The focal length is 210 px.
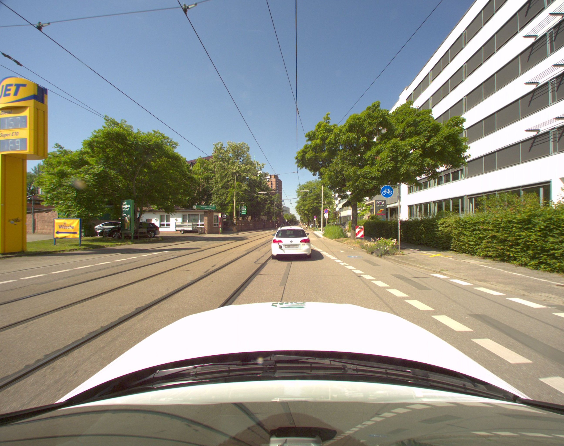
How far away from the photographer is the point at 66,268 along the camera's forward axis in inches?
301

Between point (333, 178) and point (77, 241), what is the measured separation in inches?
758

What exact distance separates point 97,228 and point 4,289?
22899 mm

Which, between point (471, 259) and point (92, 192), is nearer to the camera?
point (471, 259)

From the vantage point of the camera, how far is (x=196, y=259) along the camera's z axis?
924 cm

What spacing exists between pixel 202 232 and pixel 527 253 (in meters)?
31.0

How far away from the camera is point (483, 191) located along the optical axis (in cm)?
1794

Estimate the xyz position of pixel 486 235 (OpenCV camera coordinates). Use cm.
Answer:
(766, 53, 806)

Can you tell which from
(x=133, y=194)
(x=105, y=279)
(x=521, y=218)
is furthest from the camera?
(x=133, y=194)

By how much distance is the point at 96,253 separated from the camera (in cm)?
1162

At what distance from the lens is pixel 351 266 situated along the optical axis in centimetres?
768

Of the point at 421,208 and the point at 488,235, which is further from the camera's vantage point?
the point at 421,208

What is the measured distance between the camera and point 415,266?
7629 mm

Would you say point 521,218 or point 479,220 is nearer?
point 521,218

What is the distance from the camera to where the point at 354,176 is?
1127cm

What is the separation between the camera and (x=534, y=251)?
6627 millimetres

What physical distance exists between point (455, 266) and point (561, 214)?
288 centimetres

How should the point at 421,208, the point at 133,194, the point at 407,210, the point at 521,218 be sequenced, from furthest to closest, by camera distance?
the point at 407,210 > the point at 421,208 > the point at 133,194 > the point at 521,218

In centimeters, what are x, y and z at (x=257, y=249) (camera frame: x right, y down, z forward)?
(-171, 167, 1284)

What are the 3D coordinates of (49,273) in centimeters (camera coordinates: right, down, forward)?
(-776, 167, 694)

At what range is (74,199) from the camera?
1465 cm

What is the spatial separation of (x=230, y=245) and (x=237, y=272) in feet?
30.4

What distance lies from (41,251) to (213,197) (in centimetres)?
5198
